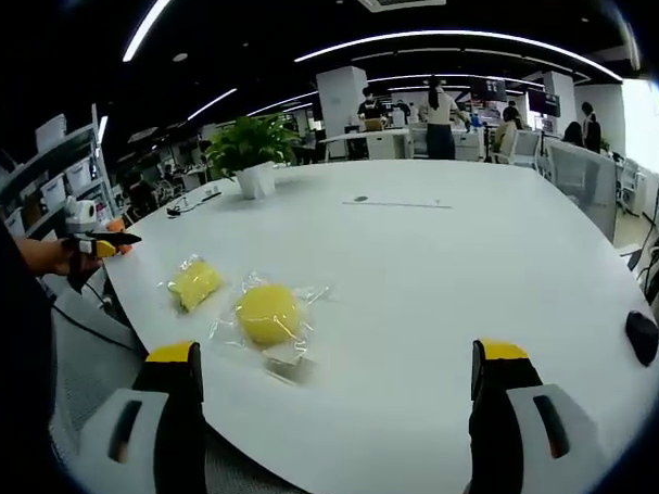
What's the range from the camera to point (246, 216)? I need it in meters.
0.688 m

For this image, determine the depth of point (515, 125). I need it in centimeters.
156.4 cm

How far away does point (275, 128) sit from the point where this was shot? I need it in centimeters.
75.9 cm

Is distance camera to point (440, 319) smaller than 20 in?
yes

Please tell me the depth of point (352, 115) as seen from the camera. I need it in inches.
192.7 in

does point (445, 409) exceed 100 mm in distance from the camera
yes

